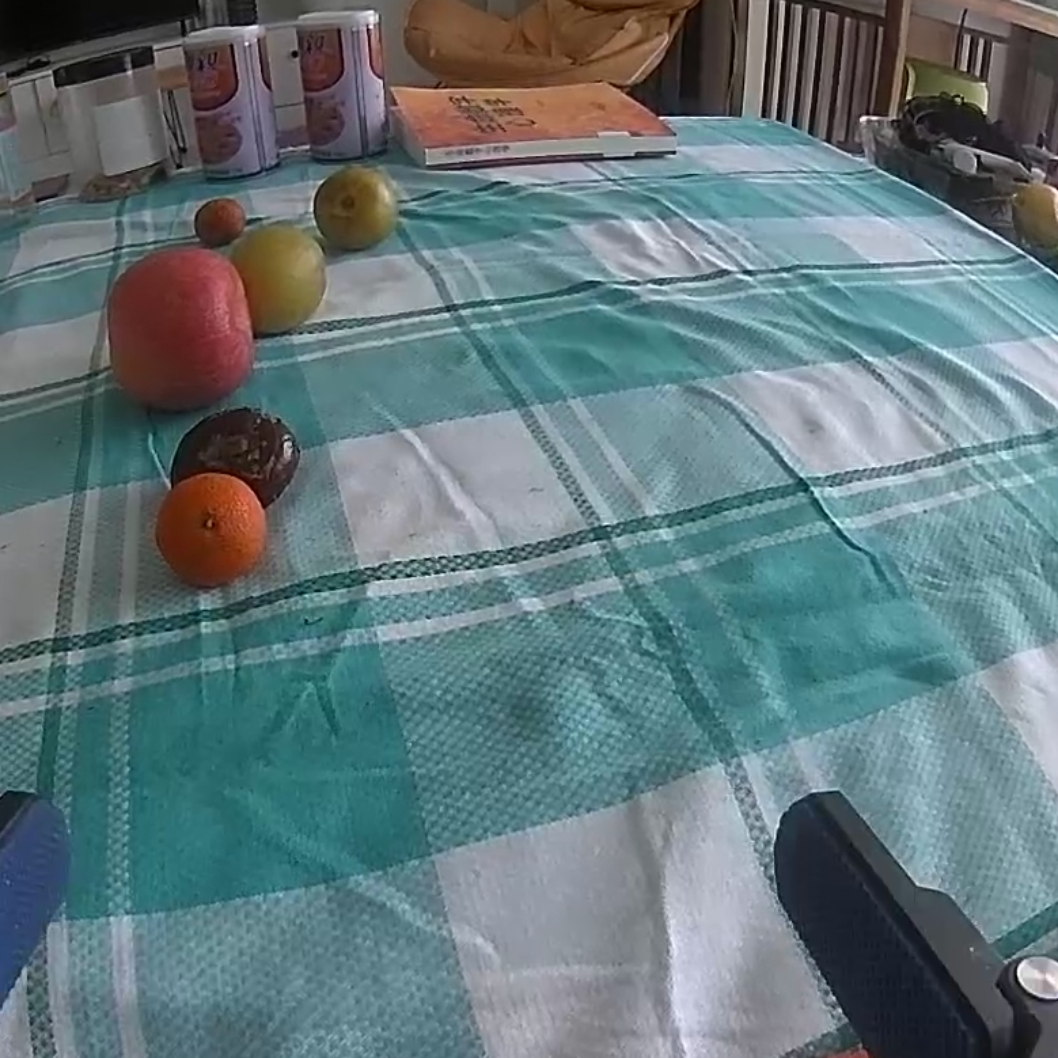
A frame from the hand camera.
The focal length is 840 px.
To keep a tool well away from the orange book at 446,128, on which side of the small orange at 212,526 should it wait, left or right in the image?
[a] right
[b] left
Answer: b
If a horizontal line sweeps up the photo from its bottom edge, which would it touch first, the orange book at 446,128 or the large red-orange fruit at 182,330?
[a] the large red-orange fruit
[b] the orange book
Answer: a
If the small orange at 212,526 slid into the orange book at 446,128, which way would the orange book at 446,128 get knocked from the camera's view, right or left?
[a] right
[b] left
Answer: a
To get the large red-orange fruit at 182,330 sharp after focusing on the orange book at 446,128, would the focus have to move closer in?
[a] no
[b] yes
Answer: b
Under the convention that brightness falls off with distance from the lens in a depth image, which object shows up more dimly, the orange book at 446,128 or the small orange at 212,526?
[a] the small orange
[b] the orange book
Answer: b
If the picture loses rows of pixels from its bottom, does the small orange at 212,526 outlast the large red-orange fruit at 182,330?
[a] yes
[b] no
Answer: b
